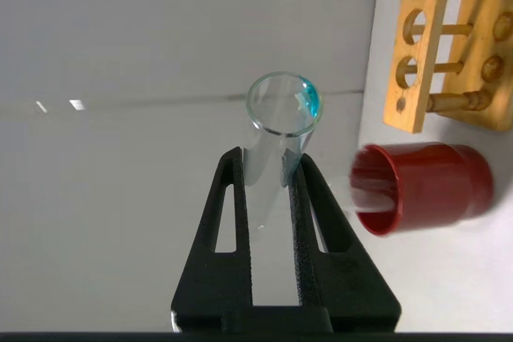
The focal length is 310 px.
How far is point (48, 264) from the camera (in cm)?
47.1
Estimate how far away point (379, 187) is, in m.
0.298
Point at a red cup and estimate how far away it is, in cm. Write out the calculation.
Location: (431, 185)
Endpoints: (415, 143), (429, 227)
Apparent span = √((429 - 415)² + (227 - 143)²) = 85 px
Actual span ≈ 7.2 cm
Depth = focal length × actual span / apparent span = 310 × 7.2 / 85 = 26.3 cm
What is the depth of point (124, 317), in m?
0.532
